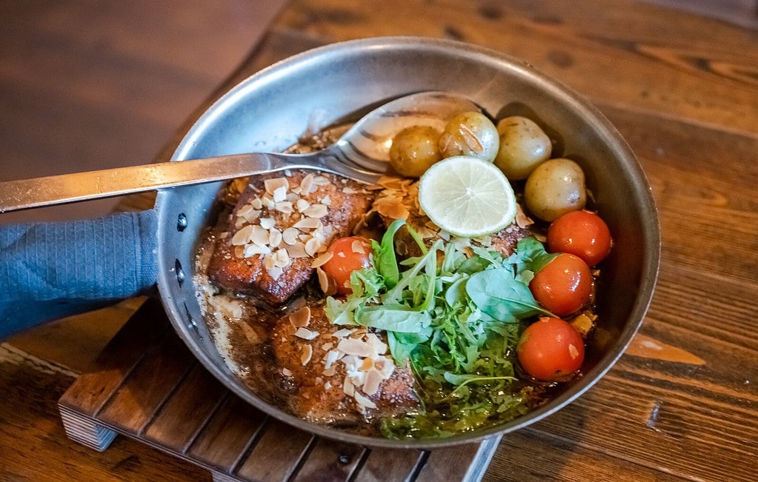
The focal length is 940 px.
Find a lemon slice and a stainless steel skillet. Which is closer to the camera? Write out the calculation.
Lemon slice: pixel (467, 196), depth ≈ 45.8 cm
Stainless steel skillet: pixel (369, 86), depth ≈ 53.2 cm
Comparison: 45.8 < 53.2
Closer to the camera: lemon slice
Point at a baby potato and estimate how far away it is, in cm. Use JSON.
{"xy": [555, 189], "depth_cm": 48.1}
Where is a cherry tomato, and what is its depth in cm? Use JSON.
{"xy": [550, 349], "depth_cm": 42.8}
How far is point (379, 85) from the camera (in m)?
0.532
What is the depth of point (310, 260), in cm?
46.8
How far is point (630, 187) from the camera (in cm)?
45.9
